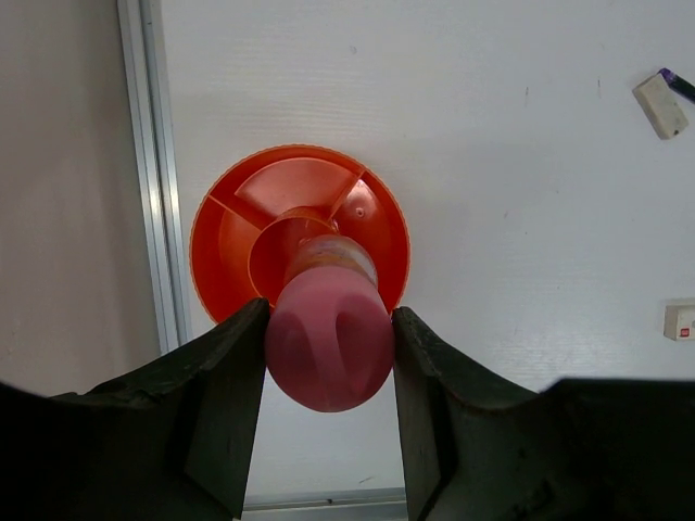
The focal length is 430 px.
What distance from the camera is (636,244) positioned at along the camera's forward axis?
15.49 inches

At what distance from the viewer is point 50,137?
0.981 ft

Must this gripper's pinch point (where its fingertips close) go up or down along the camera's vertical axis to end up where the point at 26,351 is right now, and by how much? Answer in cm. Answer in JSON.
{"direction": "down", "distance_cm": 3.8}

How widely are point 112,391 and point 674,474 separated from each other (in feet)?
0.242

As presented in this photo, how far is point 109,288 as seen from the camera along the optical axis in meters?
0.364

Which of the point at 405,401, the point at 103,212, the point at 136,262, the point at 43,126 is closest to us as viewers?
the point at 405,401

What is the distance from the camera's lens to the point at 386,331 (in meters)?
0.132

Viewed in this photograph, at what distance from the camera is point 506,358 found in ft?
1.340

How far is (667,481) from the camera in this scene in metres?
0.029

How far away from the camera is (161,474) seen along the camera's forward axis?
0.213ft

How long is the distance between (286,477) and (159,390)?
400 mm

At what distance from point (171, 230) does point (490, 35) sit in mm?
325

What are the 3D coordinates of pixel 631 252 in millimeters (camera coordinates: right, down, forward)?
(265, -11, 395)

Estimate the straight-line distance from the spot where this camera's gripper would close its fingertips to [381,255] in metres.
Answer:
0.171

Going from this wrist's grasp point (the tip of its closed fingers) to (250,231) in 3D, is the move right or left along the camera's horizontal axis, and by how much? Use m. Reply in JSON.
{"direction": "left", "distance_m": 0.061}

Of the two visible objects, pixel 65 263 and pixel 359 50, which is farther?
pixel 359 50

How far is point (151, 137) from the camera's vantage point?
373mm

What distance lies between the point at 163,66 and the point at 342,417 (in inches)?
13.86

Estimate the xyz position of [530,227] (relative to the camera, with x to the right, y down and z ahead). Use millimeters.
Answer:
(166, -34, 386)

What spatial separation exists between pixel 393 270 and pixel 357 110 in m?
0.147

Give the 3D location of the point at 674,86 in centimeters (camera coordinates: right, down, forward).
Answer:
(28.4, -15.4, 36.6)

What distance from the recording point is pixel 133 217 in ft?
1.279

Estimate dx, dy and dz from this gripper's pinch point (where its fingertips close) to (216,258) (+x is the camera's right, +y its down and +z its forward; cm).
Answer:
(-8.7, -2.1, 15.2)

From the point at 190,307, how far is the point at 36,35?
0.234m

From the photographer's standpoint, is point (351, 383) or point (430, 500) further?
point (351, 383)

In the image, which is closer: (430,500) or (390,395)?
(430,500)

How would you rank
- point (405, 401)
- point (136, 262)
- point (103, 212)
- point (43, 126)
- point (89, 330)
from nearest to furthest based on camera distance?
1. point (405, 401)
2. point (43, 126)
3. point (89, 330)
4. point (103, 212)
5. point (136, 262)
